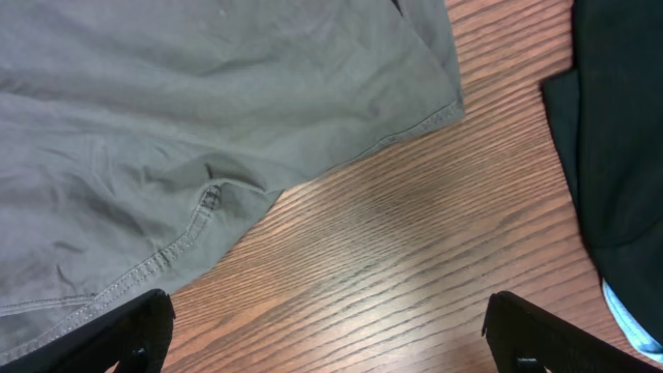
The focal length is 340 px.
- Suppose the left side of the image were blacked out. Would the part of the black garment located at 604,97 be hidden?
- no
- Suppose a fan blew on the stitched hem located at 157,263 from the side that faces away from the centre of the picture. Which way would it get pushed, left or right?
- right
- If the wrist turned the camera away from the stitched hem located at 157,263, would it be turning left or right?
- right
